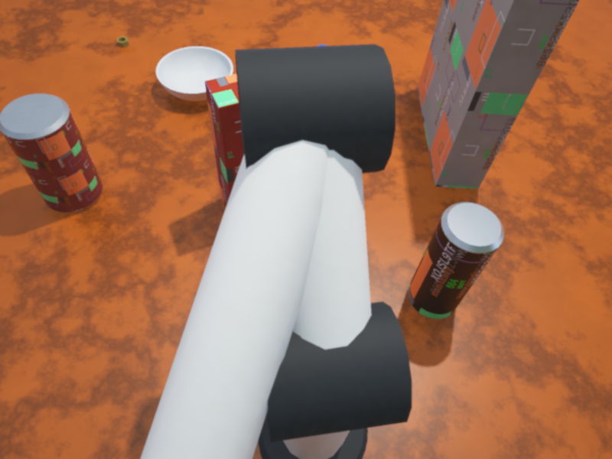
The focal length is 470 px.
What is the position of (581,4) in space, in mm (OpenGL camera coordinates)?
(514, 421, -885)

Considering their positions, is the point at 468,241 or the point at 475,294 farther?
the point at 475,294

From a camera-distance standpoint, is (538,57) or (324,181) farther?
(538,57)

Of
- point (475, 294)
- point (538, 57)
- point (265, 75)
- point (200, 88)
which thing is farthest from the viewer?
point (200, 88)

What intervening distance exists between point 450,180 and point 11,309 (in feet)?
1.666

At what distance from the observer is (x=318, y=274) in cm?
24.5

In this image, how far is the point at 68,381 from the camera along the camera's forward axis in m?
0.436

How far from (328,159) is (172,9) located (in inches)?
27.40

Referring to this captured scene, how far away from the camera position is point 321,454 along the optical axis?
1.151ft

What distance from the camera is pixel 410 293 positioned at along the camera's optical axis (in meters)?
0.493

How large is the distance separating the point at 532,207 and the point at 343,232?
1.416ft

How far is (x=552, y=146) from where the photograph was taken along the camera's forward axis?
2.148 ft

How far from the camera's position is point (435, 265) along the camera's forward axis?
425 mm

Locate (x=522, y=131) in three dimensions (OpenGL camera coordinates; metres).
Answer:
(0.305, 0.138, -0.669)

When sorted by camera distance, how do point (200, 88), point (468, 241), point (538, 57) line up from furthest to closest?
point (200, 88) → point (538, 57) → point (468, 241)

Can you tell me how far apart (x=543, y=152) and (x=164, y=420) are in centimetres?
60.8

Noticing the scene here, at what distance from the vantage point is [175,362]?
0.774ft

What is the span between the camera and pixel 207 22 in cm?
78.5

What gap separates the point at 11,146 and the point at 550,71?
2.487 feet

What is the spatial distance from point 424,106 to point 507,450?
17.41 inches

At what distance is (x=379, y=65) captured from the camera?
0.774ft

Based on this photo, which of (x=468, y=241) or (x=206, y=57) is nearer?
(x=468, y=241)

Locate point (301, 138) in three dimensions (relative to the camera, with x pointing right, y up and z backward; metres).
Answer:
(-0.002, 0.045, -0.233)
